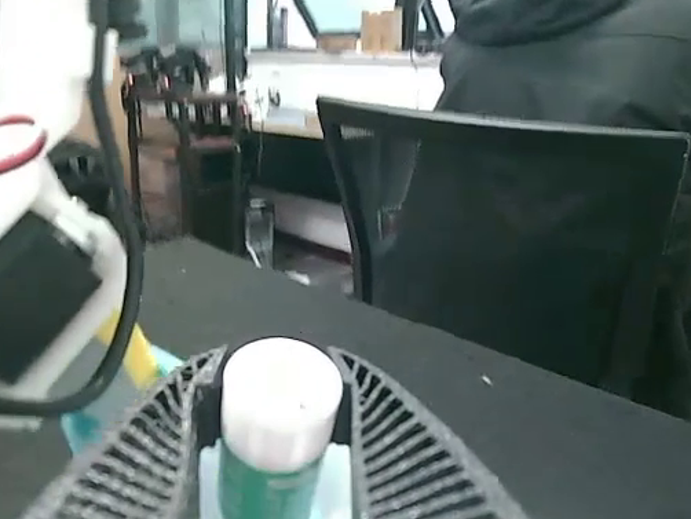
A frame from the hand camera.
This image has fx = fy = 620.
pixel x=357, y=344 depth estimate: 46 cm
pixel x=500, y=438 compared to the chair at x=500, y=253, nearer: Pixel x=500, y=438
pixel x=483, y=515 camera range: 9 cm
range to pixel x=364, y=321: 50 cm
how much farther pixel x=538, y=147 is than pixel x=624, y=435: 26 cm
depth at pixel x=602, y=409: 39 cm
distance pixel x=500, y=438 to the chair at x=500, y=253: 35 cm
